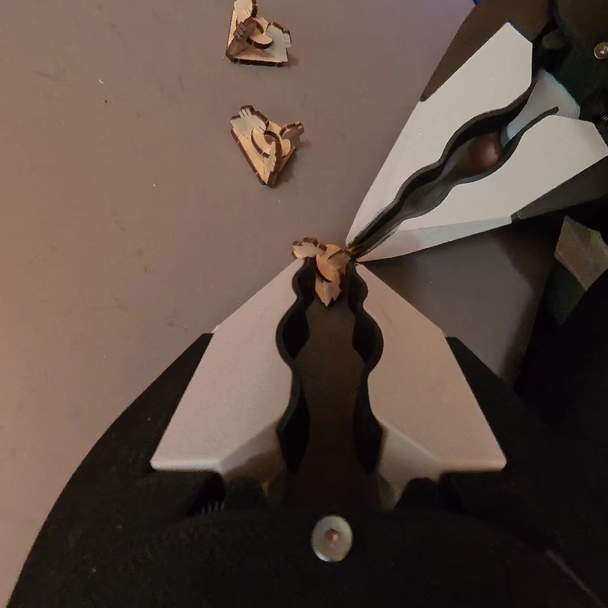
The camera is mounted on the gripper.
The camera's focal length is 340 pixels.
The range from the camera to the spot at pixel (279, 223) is 16 cm.
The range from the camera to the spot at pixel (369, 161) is 19 cm.
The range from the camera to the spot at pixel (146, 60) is 15 cm.
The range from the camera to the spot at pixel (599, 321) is 18 cm.
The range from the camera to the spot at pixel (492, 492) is 6 cm.
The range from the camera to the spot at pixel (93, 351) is 12 cm.
